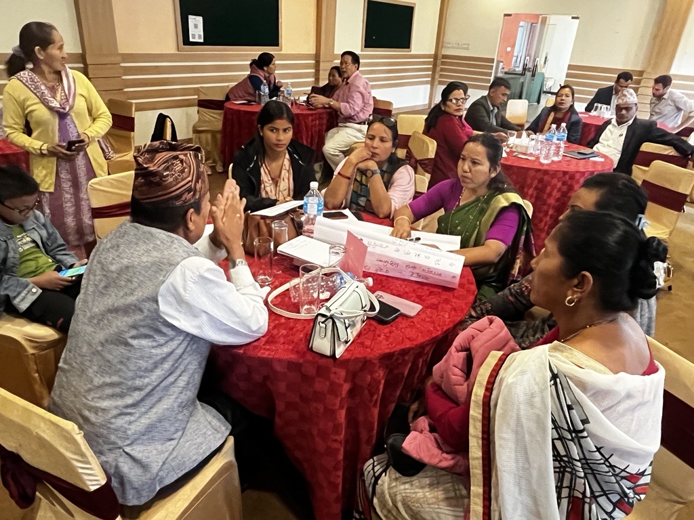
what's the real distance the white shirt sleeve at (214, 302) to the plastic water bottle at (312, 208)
Approximately 0.92 m.
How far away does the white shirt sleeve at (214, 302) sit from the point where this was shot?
Approximately 1.49 m.
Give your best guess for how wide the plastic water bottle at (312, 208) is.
Approximately 0.07 m.
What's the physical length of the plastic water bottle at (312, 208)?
Approximately 0.21 m.
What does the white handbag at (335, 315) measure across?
Approximately 0.23 m.
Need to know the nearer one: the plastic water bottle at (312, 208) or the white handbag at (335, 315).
The white handbag.
